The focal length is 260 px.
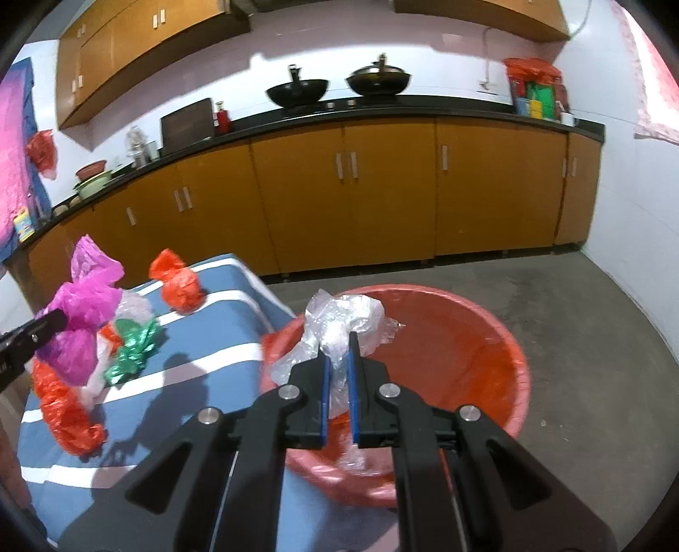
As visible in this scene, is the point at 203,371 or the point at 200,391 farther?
the point at 203,371

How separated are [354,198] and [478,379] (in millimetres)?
900

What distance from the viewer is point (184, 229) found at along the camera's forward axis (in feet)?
3.66

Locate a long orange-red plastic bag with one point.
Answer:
(63, 414)

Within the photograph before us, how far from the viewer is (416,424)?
63 mm

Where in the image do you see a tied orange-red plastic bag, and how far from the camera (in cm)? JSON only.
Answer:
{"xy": [180, 286], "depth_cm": 33.6}

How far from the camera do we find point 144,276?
126.9cm

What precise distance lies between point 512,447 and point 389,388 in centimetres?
4.5

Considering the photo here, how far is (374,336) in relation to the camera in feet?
0.40

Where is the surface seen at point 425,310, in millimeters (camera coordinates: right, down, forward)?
(122, 46, 350)

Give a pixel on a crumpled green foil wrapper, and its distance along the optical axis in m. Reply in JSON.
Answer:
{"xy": [133, 346], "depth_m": 0.269}

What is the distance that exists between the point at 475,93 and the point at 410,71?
44.2cm

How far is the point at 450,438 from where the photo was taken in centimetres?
6.2

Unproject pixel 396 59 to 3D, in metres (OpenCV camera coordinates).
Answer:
(0.341, -1.271, 1.098)

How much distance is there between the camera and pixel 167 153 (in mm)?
1306

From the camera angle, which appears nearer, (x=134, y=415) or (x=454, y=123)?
(x=134, y=415)

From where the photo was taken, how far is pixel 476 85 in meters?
1.13

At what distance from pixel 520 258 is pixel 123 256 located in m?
2.32

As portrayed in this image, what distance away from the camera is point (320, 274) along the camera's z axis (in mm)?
1329

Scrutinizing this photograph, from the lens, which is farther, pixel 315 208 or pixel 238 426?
pixel 315 208

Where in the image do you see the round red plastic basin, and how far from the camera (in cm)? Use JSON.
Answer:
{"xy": [467, 339], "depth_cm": 31.1}
